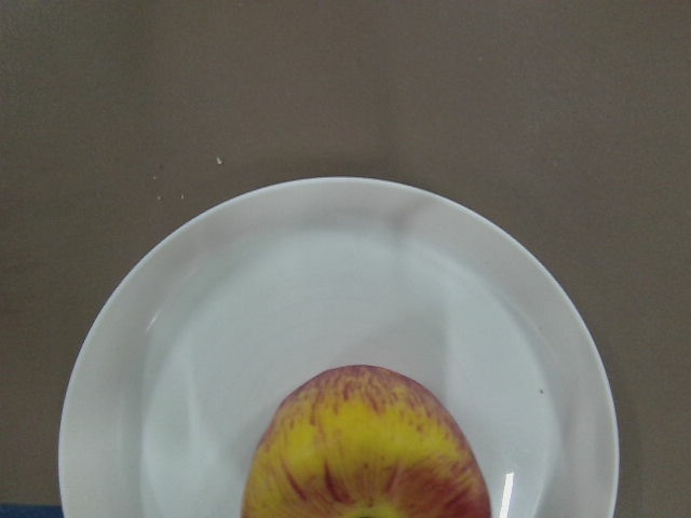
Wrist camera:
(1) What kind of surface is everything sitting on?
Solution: A plain brownish-grey surface.
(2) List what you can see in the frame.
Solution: A red and yellow apple on a round white plate, a few small crumbs, and a bit of something blue at the bottom-left edge.
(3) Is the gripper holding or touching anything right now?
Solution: No, nothing visible in its grip.
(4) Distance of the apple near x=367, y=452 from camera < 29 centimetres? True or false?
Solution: True
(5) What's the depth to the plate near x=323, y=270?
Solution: Roughly 17.9 centimetres
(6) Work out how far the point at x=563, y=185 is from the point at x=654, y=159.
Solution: Roughly 3.5 centimetres
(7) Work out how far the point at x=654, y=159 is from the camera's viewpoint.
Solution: Roughly 19.2 centimetres
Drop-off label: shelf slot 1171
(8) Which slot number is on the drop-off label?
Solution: The drop-off label says shelf slot 1171.
